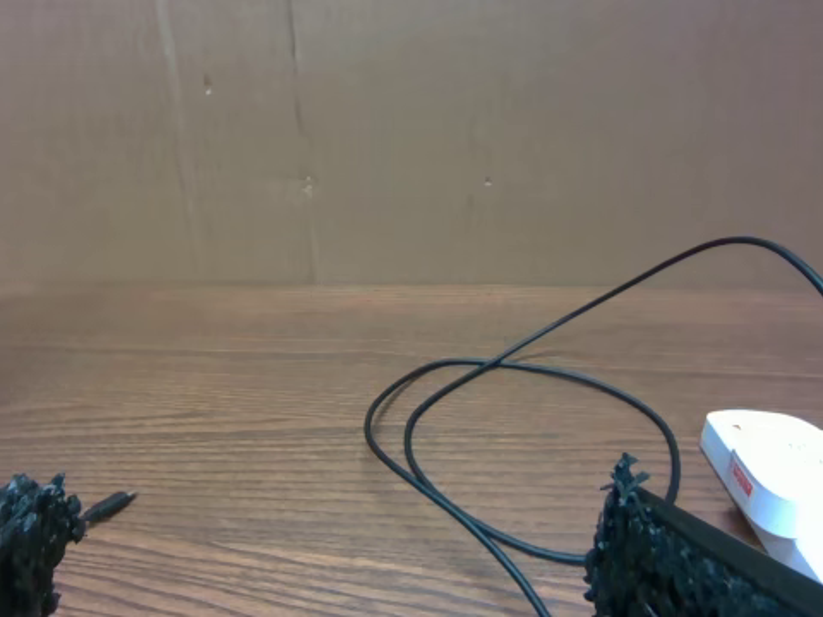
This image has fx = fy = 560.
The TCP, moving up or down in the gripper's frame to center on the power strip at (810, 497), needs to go 0.115m down.
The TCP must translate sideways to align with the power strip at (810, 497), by 0.219m right.
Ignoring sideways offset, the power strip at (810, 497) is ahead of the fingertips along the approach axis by 0.125m.
